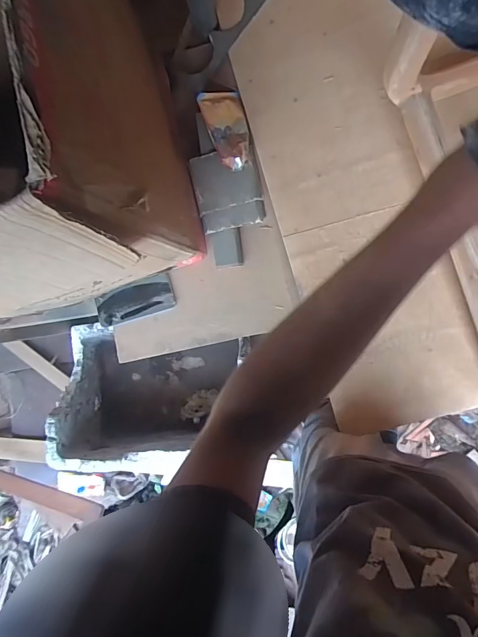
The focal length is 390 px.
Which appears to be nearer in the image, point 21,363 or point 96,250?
point 96,250

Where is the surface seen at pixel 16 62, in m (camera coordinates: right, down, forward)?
(-0.177, -0.204, 0.309)

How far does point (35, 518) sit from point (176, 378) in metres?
0.751

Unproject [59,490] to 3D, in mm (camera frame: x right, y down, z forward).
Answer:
(-653, 625, 1435)

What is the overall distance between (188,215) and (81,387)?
0.772 m

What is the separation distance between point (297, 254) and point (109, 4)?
47.8cm

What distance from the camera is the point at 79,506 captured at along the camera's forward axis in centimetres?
148.7

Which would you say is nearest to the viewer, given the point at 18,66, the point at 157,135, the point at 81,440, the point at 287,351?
the point at 287,351

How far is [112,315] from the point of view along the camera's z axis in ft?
2.691

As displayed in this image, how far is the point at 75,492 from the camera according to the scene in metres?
1.461

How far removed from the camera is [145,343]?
82.4 centimetres

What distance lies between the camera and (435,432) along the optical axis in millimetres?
1349

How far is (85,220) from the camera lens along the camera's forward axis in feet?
1.267

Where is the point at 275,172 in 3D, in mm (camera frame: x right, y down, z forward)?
(72, -288, 769)

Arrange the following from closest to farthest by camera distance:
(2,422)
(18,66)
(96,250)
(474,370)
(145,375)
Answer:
1. (18,66)
2. (96,250)
3. (474,370)
4. (145,375)
5. (2,422)

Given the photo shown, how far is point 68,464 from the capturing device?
103.1cm

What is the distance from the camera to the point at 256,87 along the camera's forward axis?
0.758m

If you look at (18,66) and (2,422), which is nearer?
(18,66)

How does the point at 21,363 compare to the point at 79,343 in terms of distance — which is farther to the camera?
the point at 21,363

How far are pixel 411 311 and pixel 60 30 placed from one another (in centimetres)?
66.4

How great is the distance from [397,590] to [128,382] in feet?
3.871

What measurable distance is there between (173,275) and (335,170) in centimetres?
37.9

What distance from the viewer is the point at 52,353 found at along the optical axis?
1.481 meters
